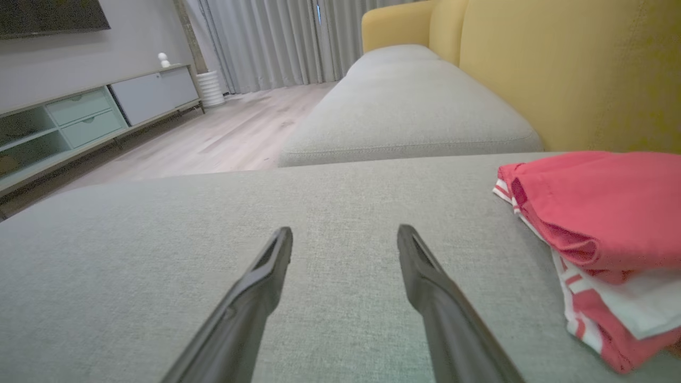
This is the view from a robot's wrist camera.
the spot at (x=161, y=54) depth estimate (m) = 2.49
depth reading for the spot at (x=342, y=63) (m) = 3.28
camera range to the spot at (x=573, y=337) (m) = 0.14
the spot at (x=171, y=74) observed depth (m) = 2.37
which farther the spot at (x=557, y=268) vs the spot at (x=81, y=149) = spot at (x=81, y=149)
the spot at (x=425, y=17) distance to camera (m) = 2.14
